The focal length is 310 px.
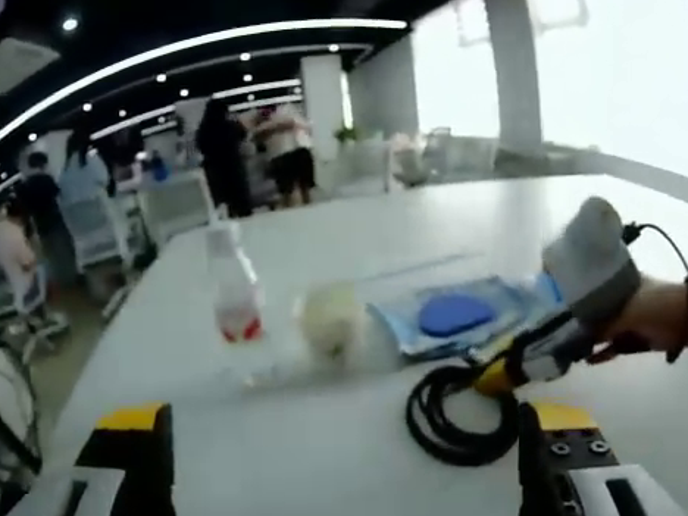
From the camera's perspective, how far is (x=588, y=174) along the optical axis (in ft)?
5.91

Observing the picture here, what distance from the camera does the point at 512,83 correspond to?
7.759 ft

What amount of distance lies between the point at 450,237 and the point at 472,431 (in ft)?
1.58

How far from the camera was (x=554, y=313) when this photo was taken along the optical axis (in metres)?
0.24

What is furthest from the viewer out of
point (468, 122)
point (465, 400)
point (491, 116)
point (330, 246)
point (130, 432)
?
point (468, 122)

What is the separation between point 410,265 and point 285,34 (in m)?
4.94

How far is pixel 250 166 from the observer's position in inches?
96.45

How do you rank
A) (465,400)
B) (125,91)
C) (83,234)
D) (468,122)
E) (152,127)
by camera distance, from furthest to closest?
(152,127) → (125,91) → (468,122) → (83,234) → (465,400)

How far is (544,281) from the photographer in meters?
0.38

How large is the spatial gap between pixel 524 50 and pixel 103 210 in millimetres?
3701

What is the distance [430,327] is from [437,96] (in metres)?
4.15

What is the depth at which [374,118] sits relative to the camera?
5421 millimetres

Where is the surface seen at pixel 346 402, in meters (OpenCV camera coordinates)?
(0.002, 0.138, 0.278)

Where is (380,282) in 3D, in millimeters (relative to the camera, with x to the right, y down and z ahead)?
(58, 40, 497)

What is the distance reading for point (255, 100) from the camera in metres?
5.39

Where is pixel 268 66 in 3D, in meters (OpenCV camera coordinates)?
(-1.418, -3.636, 4.999)

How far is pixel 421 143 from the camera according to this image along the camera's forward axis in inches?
125.34

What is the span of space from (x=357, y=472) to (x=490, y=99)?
3551mm

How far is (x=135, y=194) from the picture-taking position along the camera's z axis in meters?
2.63

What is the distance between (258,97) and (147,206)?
4.38m

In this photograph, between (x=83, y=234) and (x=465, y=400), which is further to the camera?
(x=83, y=234)

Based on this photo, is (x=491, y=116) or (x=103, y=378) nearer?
(x=103, y=378)

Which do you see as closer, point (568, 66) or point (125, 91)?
point (568, 66)
